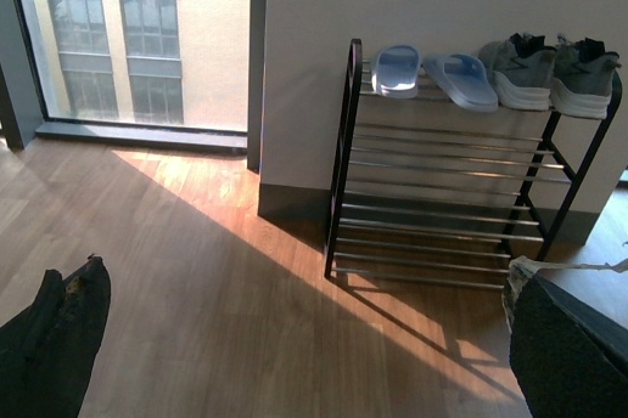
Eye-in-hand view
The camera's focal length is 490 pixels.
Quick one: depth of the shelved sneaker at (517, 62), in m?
It's roughly 0.880 m from the lens.
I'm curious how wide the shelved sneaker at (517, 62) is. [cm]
Something like 12.7 cm.
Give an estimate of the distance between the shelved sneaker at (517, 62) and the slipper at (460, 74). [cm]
Looks like 9.9 cm.
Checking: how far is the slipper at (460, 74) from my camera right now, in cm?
It's about 93.0 cm away.
